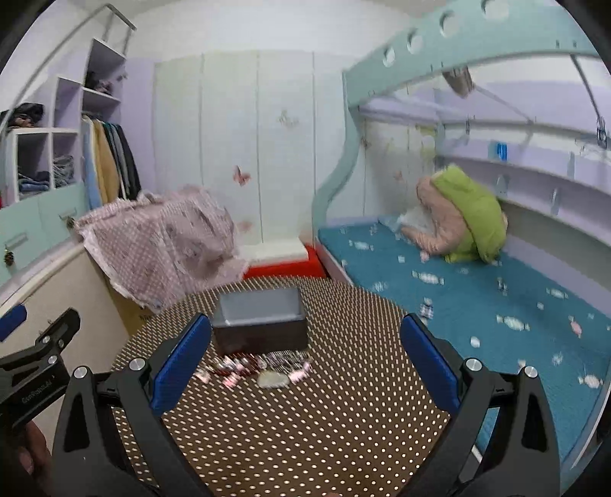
[INFO] point column 174, row 308 camera range: 0.45 m
[INFO] measured depth of point column 377, row 227: 1.74 m
[INFO] extra depth of point column 366, row 263 over point column 309, row 407: 0.98 m
